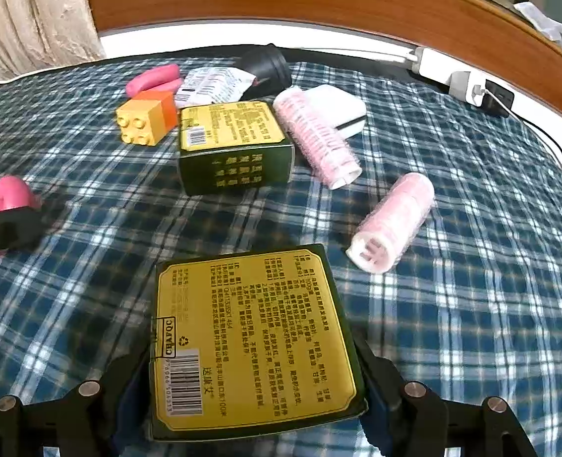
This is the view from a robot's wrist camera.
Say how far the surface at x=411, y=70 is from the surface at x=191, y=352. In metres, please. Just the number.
0.487

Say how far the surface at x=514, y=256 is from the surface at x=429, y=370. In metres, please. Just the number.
0.124

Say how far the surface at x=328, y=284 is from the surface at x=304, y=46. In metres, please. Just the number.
0.425

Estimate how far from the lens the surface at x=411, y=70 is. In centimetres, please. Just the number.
40.3

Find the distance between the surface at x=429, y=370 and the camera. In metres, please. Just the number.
0.124

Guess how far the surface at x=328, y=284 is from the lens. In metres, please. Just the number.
0.105

